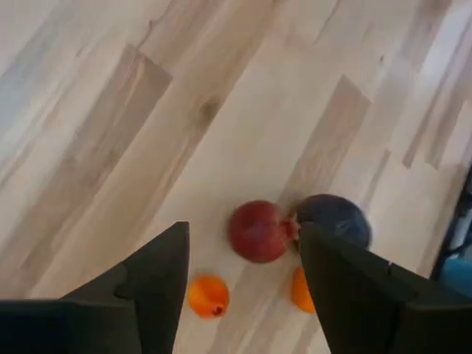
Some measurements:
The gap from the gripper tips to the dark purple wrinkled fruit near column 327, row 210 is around 15.4cm.
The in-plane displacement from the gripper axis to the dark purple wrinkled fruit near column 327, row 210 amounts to 7.2cm right and 5.1cm down.
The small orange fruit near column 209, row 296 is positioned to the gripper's left.
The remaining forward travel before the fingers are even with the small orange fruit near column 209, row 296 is 8.9cm.
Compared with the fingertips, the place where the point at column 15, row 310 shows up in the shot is lower.
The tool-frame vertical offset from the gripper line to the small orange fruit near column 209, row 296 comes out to 10.0cm down.
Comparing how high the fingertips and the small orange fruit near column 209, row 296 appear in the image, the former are higher.
